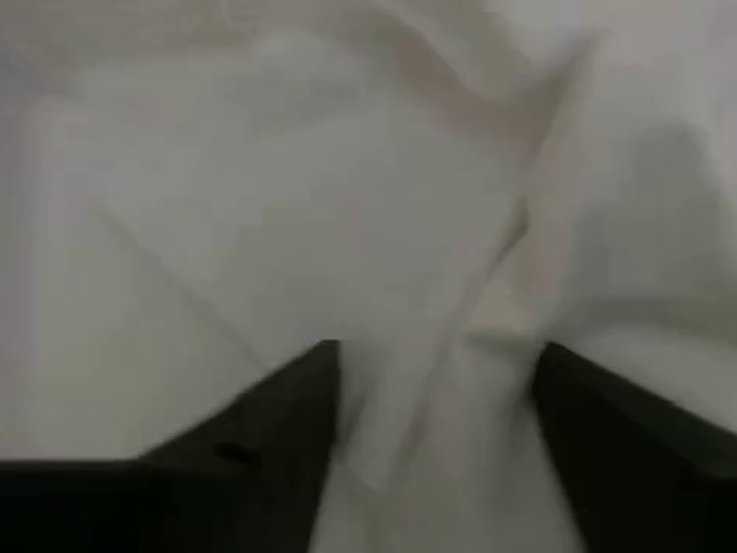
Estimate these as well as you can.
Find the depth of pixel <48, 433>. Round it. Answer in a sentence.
The camera sees pixel <48, 433> at a depth of 12 cm.
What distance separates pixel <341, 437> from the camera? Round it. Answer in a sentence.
The depth of pixel <341, 437> is 12 cm.
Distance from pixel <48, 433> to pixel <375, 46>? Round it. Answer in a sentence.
From pixel <375, 46> to pixel <48, 433> it is 12 cm.
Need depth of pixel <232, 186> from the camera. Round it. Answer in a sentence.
Relative to the camera, pixel <232, 186> sits at a depth of 13 cm.
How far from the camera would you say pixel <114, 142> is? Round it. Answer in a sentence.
Relative to the camera, pixel <114, 142> sits at a depth of 14 cm.
